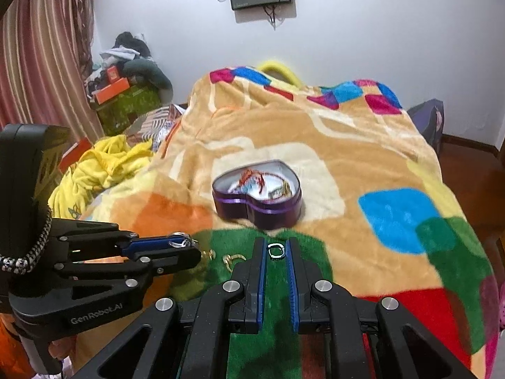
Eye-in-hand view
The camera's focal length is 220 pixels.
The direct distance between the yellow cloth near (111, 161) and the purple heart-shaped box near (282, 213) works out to 62cm.
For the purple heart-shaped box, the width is 9cm.
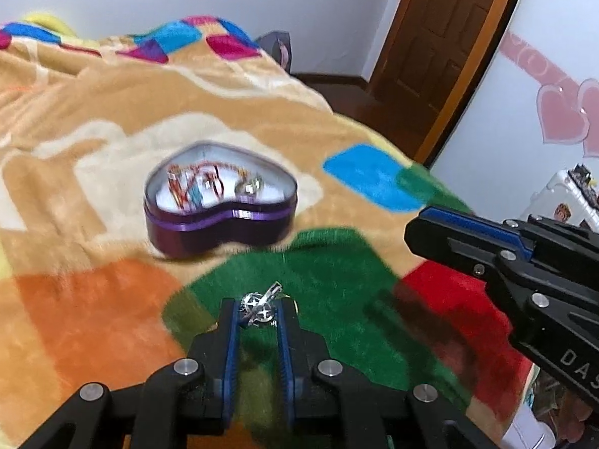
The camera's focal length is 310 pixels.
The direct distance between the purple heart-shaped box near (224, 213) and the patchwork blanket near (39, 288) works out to 12cm.
